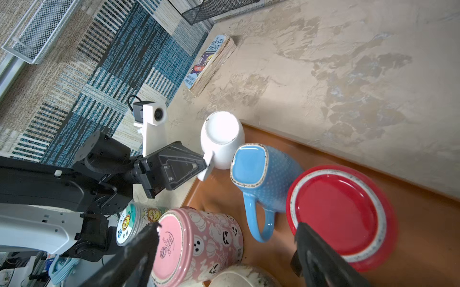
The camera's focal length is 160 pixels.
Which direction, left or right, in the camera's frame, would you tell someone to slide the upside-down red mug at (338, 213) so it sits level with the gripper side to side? Left
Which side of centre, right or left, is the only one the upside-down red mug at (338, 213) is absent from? Left
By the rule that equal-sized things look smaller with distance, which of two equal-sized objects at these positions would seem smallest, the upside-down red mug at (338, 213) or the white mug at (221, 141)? The white mug
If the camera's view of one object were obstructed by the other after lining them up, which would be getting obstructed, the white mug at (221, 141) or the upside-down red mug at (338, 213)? The white mug
